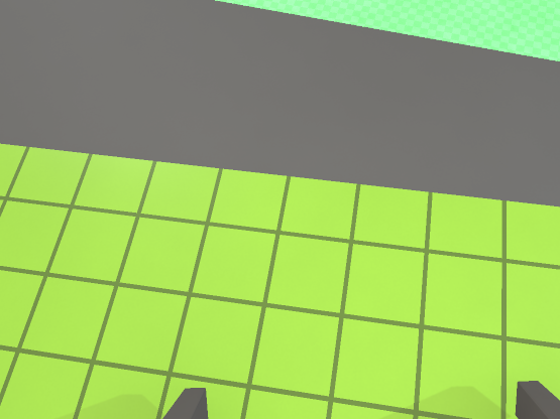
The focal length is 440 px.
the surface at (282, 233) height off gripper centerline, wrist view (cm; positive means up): 4.3
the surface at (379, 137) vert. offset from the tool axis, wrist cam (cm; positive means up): 7.6
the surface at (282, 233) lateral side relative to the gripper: left
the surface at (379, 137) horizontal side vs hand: right
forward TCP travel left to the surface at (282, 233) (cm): 3.5
